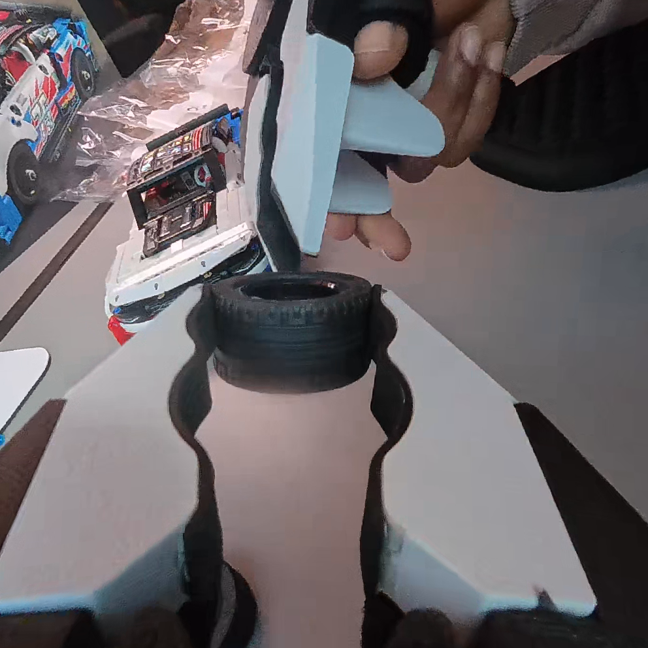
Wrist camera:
The image puts the point at x=280, y=642 at a depth of 17.9 centimetres.
Of the point at x=90, y=80 and the point at x=430, y=353, the camera is farther from the point at x=90, y=80.
A string stretched from the point at x=90, y=80 to the point at x=124, y=482 would measure 70.1 centimetres.
When the point at x=571, y=537 and the point at x=16, y=301 are compared by camera distance, the farther is the point at x=16, y=301.
